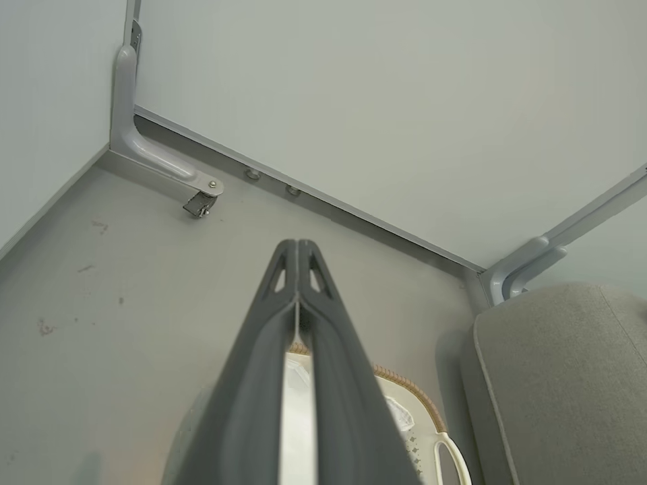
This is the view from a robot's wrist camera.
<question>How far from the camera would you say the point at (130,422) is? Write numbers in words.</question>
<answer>Thirty-nine centimetres.</answer>
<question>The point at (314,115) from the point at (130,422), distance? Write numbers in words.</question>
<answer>Fifty-seven centimetres.</answer>
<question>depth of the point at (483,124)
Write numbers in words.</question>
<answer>Sixty-two centimetres.</answer>
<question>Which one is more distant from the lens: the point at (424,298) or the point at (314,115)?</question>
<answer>The point at (424,298).</answer>
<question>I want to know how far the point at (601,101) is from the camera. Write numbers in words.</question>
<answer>Fifty-eight centimetres.</answer>
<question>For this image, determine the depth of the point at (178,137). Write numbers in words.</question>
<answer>Seventy-three centimetres.</answer>
